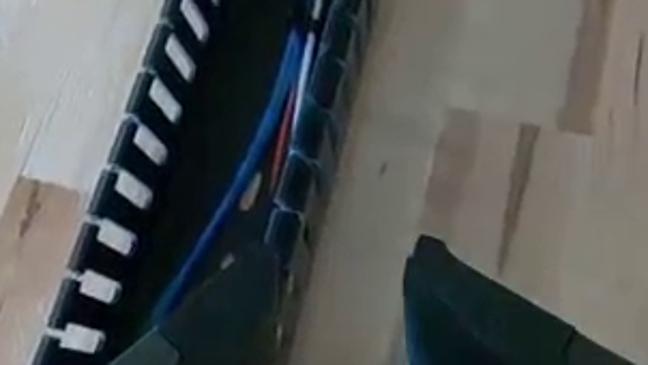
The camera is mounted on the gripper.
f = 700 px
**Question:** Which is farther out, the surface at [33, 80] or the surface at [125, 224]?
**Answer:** the surface at [33, 80]

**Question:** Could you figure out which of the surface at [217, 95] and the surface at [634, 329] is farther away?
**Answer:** the surface at [217, 95]

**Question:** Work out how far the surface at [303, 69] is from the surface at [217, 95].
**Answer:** 32 millimeters

